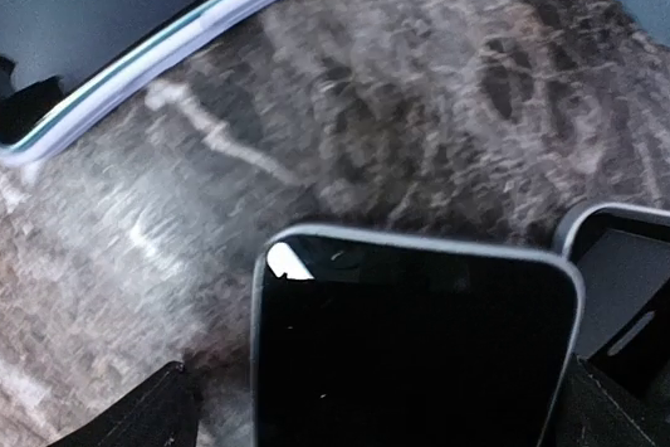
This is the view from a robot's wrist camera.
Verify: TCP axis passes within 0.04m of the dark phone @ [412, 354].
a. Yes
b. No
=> a
